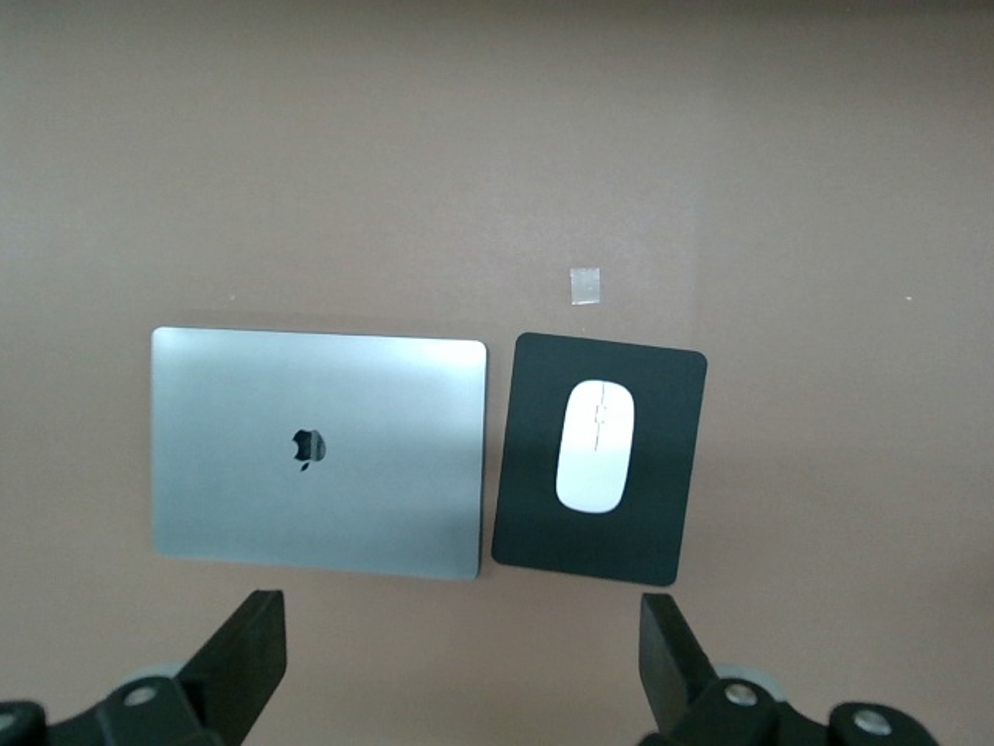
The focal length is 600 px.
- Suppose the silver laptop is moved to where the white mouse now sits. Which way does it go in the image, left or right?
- right
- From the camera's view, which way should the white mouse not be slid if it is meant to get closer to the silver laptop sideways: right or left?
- right
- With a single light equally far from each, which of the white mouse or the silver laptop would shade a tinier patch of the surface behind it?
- the white mouse
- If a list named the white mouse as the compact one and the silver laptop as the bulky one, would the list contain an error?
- no
